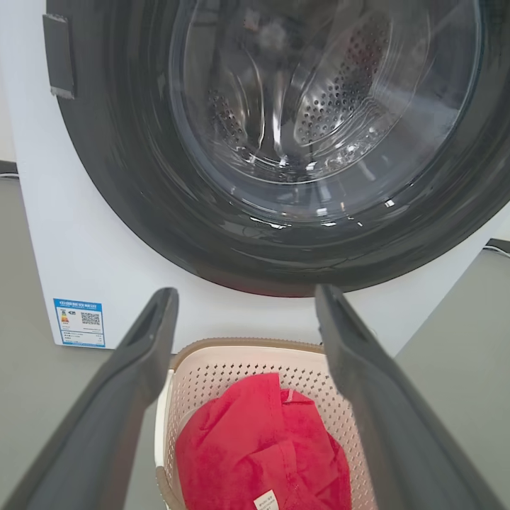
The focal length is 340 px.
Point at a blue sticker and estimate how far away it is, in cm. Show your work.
Position in the image: (81, 326)
Endpoints: (59, 325), (102, 321)
Span in the image = √((102 - 59)² + (325 - 321)²) = 43 px
True span ≈ 7.1 cm
Distance from the camera = focal length × true span / span in the image = 340 × 7.1 / 43 = 56.1 cm
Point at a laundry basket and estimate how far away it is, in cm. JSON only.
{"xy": [219, 360], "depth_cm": 50.8}
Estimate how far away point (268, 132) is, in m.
0.410
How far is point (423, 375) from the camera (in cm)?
70.4
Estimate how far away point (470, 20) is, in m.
0.296
